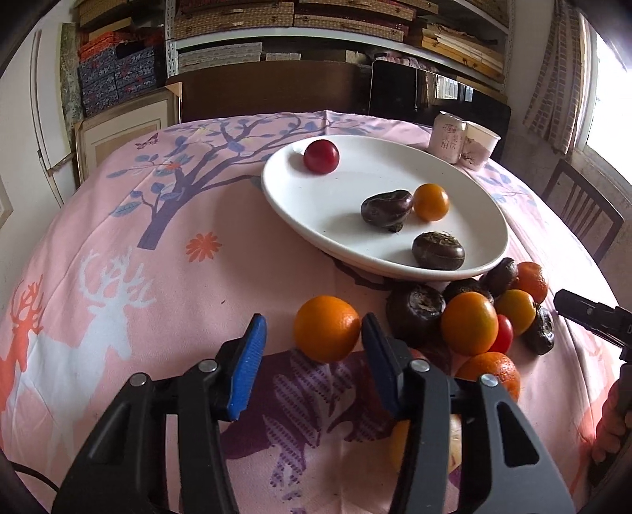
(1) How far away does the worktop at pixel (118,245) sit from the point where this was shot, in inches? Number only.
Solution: 7.1
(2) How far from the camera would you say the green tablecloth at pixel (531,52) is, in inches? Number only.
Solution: No green tablecloth visible.
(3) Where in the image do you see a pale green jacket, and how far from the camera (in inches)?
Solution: Pale green jacket not found.
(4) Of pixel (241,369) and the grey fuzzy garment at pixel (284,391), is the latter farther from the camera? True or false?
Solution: No grey fuzzy garment in view.
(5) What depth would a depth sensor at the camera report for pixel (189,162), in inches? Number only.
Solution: 11.8
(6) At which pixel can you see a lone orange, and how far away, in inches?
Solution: (327,329), 4.4 inches
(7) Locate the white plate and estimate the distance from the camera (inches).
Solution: (355,221), 8.3 inches
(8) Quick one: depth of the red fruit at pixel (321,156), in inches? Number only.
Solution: 9.8
